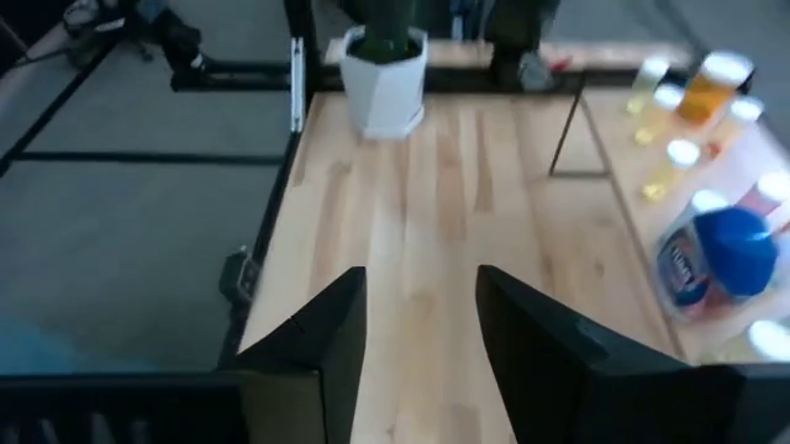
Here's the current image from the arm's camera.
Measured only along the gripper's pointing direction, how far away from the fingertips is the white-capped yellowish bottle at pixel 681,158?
258 mm
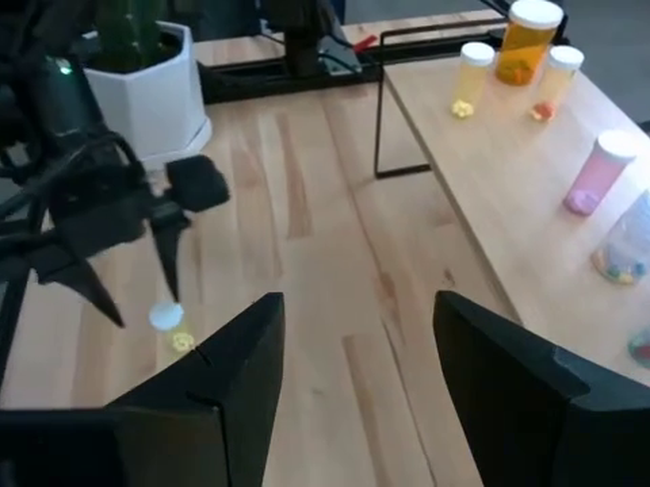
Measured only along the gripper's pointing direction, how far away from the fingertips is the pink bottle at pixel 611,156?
192 mm
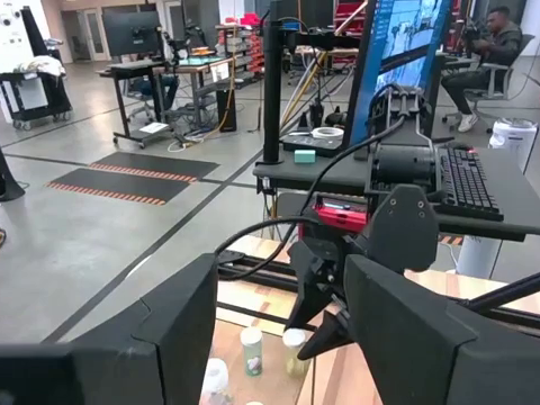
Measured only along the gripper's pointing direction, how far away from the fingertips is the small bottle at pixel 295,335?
275 mm
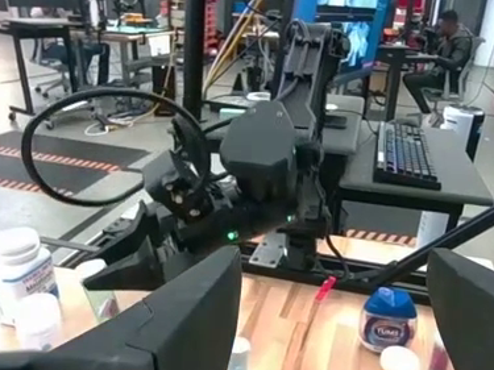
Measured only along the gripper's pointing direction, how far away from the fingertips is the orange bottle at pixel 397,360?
306 mm
